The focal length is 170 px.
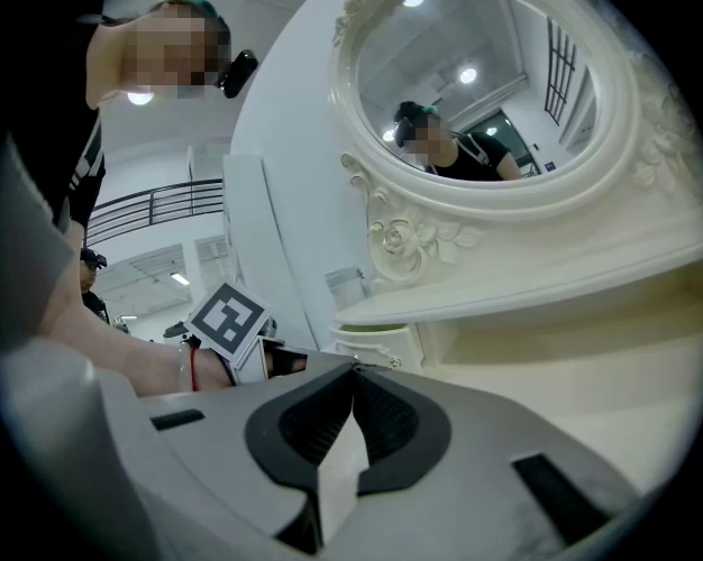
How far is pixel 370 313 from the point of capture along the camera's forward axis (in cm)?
23.5

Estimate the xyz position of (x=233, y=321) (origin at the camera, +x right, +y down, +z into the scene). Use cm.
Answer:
(-10.6, 3.7, 13.1)

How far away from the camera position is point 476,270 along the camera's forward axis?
217 millimetres

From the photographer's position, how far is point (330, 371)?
3.68 inches

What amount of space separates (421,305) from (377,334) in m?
0.076

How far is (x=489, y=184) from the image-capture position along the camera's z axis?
0.162 metres

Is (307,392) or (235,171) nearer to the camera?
(307,392)

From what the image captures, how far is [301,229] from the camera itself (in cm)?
69.6

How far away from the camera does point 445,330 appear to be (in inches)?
8.01

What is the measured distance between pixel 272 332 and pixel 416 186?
0.290 metres

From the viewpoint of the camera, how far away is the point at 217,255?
124.12 inches

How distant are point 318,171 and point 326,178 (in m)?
0.059

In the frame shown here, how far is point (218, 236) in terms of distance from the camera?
8.008 feet

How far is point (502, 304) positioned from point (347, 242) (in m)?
0.432

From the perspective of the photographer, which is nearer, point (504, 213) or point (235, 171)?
point (504, 213)

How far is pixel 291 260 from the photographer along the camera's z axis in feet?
2.839

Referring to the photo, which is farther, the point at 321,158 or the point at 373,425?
the point at 321,158

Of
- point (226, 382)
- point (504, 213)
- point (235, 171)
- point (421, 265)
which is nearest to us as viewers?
point (226, 382)

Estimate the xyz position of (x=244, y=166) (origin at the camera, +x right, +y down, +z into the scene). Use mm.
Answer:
(-675, -714, 836)

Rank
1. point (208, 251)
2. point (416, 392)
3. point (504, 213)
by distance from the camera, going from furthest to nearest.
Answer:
point (208, 251)
point (504, 213)
point (416, 392)

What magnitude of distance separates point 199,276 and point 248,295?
10.009 feet

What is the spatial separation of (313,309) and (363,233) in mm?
500

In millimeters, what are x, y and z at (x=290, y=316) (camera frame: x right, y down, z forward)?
(-326, 195, 862)
